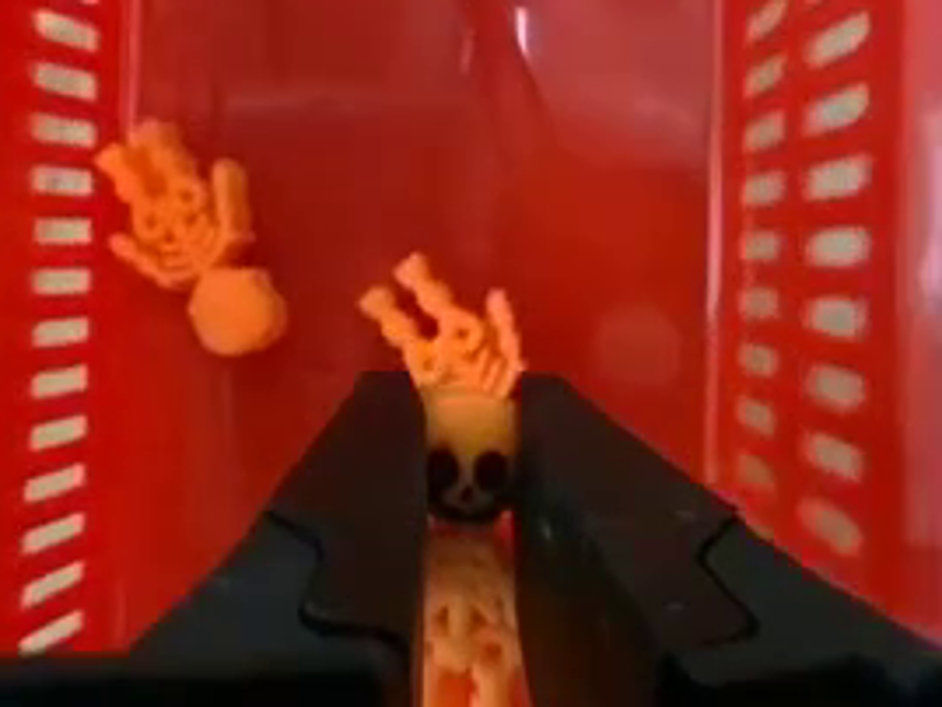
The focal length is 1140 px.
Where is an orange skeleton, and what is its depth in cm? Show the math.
Position in the image: (187, 236)
Edges: (150, 125), (222, 355)
Span in the image = √((222 − 150)² + (355 − 125)²) = 241 px
Real span ≈ 3.3 cm
Depth = focal length × real span ÷ span in the image = 1140 × 3.3 ÷ 241 = 15.6 cm
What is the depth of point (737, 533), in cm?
7.2
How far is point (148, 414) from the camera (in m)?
0.166
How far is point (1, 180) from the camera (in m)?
0.145
